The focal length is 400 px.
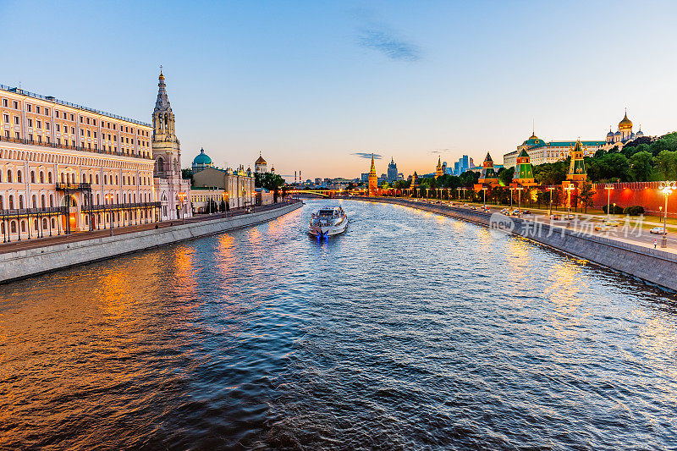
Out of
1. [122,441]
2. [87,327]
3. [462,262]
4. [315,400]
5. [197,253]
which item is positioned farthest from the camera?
[197,253]

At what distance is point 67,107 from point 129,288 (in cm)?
4321

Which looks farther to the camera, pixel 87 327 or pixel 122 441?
pixel 87 327

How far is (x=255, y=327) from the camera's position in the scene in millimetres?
25094

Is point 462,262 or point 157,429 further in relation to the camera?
point 462,262

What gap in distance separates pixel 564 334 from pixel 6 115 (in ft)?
215

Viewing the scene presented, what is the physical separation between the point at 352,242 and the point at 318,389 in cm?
5068

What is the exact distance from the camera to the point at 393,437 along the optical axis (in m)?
13.9

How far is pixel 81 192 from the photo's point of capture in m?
61.4

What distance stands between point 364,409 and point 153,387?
359 inches

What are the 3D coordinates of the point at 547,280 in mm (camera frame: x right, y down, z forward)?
(19283, 5064, 37219)

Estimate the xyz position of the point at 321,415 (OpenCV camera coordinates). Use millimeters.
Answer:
(-656, 7201, 15289)

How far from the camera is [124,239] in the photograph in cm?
5278

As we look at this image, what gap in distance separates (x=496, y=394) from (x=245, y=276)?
28163 millimetres

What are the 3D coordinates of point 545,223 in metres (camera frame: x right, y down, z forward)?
(33.40, -0.27, 65.25)

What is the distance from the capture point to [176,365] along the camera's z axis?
19672mm

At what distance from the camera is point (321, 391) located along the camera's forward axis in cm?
1702

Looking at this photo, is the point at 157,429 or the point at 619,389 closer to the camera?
the point at 157,429

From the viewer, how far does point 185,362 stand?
65.5 ft

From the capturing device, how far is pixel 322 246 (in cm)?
6200

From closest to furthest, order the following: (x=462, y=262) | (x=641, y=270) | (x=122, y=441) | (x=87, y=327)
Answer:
(x=122, y=441)
(x=87, y=327)
(x=641, y=270)
(x=462, y=262)

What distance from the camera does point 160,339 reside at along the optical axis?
75.7ft

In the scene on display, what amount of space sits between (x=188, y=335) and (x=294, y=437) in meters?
12.2
